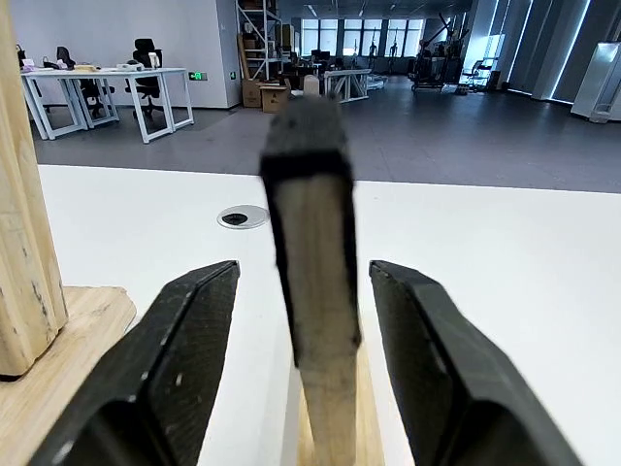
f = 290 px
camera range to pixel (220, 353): 8.2 cm.
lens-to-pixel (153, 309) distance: 6.4 cm.
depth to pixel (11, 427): 13.1 cm.
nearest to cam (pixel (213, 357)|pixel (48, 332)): Pixel (213, 357).
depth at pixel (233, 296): 9.1 cm.
